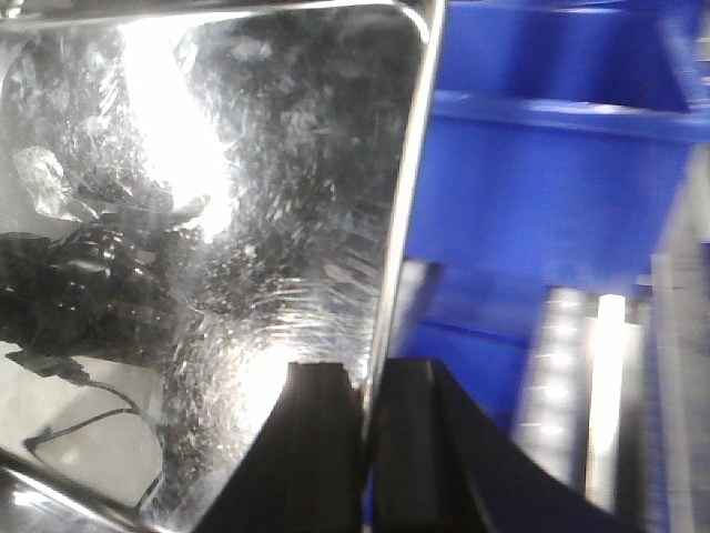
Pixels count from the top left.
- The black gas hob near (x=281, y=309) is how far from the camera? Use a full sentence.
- I can't answer that: there isn't a black gas hob in the photo.
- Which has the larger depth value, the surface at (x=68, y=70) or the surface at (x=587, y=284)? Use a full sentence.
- Of the surface at (x=68, y=70) and the surface at (x=587, y=284), the one sitting further away is the surface at (x=587, y=284).
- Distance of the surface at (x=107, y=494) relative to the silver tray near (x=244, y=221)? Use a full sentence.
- The vector from the silver tray near (x=244, y=221) to the surface at (x=107, y=494) has a length of 4.4 in.
